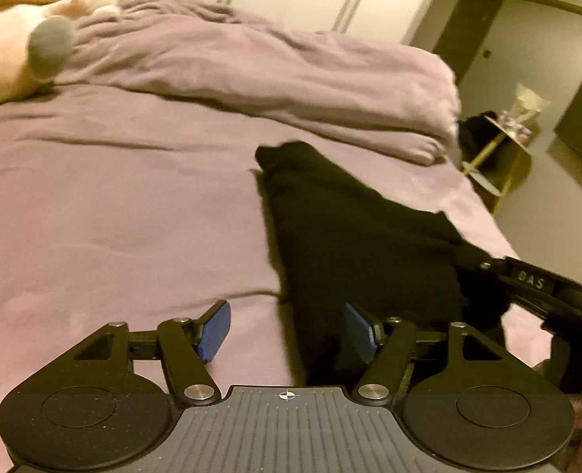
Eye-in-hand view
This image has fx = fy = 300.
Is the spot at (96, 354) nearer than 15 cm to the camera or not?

Yes.

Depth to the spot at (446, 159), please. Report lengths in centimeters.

80.8 cm.

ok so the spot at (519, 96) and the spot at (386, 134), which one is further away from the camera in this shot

The spot at (519, 96).

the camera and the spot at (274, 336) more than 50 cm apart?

No.

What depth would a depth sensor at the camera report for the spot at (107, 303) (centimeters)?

18.6 cm.

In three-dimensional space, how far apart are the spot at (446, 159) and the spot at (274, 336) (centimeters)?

83.4 cm.

